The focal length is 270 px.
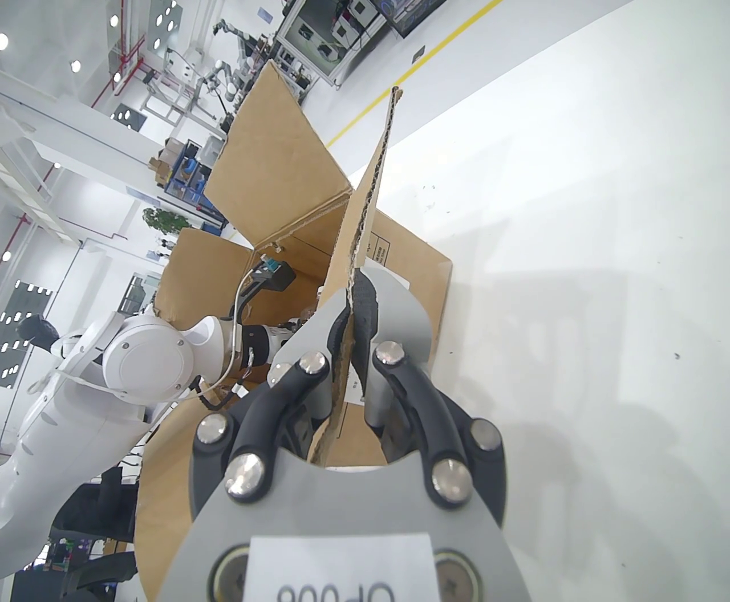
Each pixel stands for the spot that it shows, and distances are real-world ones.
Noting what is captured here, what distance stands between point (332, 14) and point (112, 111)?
5.816 metres

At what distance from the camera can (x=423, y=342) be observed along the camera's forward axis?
92 mm

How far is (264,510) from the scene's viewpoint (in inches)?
2.09

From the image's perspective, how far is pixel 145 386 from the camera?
0.817 ft

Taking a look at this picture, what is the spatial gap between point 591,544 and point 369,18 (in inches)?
140.98

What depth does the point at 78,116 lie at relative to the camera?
4.478m

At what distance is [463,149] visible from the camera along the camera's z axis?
38.2 centimetres

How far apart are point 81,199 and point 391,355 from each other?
28.832 feet

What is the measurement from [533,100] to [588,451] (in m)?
0.369

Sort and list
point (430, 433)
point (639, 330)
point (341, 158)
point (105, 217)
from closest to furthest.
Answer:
1. point (430, 433)
2. point (639, 330)
3. point (341, 158)
4. point (105, 217)

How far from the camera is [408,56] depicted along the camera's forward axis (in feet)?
6.775

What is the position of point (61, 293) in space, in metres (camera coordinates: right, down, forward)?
(-6.673, 0.140, 5.717)

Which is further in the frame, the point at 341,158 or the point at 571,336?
the point at 341,158

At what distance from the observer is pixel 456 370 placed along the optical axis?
278mm

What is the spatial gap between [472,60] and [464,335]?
1.829 m

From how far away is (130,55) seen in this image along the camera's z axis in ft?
17.105

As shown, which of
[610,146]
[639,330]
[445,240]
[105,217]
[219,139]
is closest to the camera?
[639,330]

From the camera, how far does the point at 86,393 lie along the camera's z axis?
0.250m

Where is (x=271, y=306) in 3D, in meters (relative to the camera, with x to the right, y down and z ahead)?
(-0.139, 0.030, 0.436)

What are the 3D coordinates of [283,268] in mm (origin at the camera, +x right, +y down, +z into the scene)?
(-103, -27, 378)

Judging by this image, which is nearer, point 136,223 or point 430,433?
point 430,433

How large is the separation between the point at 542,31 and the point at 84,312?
28.784 feet

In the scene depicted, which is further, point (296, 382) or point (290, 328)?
point (290, 328)
